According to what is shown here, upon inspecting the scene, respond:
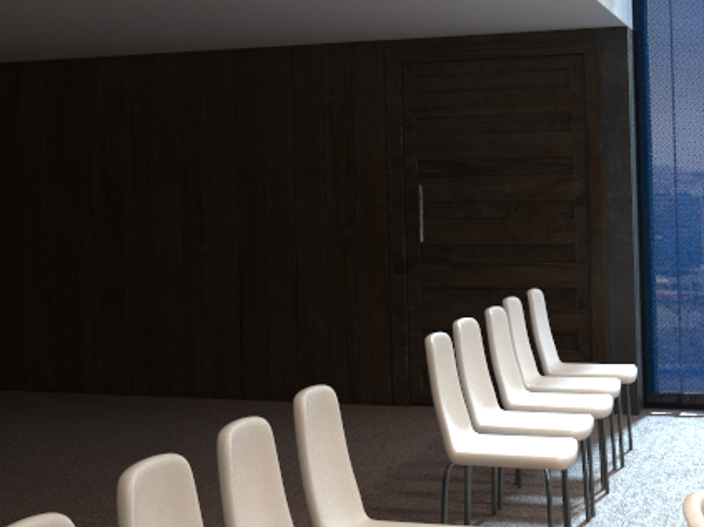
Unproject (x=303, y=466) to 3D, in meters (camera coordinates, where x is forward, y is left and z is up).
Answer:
(4.18, 0.14, -0.57)

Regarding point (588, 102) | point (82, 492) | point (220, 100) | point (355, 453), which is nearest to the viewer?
point (82, 492)

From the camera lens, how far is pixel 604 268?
31.2ft

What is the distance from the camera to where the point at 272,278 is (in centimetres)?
1015

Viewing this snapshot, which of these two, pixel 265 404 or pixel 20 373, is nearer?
pixel 265 404

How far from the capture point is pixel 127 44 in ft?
31.3

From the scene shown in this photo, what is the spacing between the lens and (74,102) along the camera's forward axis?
10.5m

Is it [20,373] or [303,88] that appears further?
[20,373]

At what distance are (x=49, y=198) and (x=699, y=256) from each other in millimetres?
4558

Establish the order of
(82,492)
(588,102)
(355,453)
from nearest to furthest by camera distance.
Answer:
1. (82,492)
2. (355,453)
3. (588,102)

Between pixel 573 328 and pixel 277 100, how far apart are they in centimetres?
250

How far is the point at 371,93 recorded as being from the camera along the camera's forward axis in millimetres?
9870

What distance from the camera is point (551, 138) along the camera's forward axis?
9.59 meters

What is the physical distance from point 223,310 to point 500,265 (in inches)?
77.1

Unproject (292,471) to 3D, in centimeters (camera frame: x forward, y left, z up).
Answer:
(774, 32, -108)

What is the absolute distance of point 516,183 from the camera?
9.67m

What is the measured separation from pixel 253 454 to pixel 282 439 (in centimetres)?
486

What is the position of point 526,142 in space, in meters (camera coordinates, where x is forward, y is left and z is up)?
(9.64, -1.13, 0.80)

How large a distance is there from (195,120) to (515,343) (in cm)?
366

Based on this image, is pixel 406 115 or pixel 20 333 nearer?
pixel 406 115

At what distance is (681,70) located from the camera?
9.52m

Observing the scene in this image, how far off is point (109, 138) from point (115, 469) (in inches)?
132

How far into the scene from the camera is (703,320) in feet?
31.5
